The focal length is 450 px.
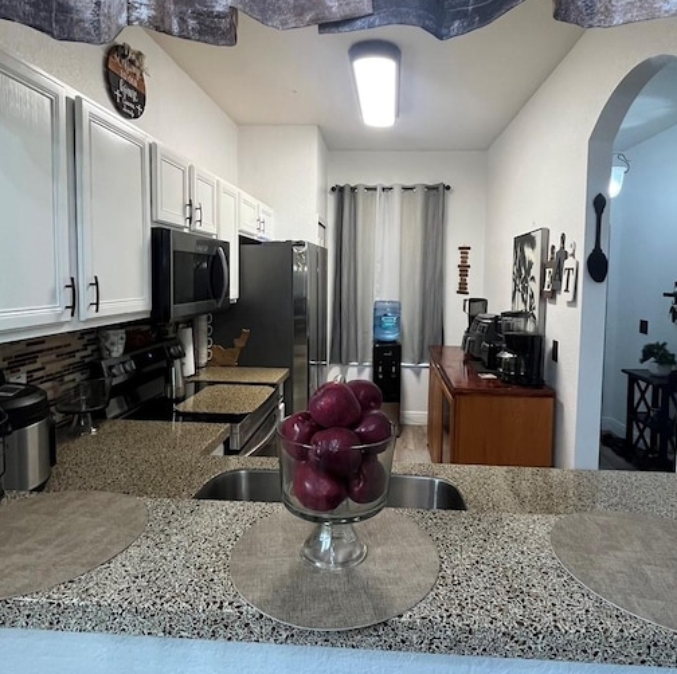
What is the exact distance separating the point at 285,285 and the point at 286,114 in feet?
4.81

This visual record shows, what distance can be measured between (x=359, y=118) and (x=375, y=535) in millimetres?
3323

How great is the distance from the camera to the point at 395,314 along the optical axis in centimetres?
455

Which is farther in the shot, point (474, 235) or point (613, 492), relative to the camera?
point (474, 235)

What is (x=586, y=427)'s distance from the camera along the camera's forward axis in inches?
84.4

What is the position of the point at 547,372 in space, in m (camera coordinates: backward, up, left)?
(-2.61, -0.20, -1.22)

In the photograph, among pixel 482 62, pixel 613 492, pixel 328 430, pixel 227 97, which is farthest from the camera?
pixel 227 97

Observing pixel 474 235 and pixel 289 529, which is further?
pixel 474 235

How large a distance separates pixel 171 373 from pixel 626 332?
3786 mm

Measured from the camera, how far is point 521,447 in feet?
8.13

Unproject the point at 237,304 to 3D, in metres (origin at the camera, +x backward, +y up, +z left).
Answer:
(-3.02, 0.23, 0.66)

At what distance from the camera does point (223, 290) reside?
2.39 m

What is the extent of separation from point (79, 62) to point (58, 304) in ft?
3.72

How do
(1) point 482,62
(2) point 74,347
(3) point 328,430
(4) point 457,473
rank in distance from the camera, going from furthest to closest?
(1) point 482,62
(2) point 74,347
(4) point 457,473
(3) point 328,430

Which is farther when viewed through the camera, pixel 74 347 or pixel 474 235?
pixel 474 235

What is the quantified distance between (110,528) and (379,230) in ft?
12.8

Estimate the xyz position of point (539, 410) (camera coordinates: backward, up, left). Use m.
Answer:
(-2.43, -0.39, -1.09)

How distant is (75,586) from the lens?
78 cm

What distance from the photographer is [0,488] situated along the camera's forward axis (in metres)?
1.10

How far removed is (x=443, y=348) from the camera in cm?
419

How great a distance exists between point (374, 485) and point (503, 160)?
12.1ft

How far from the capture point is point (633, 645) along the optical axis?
659 mm

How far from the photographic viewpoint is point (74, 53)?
1.74 m
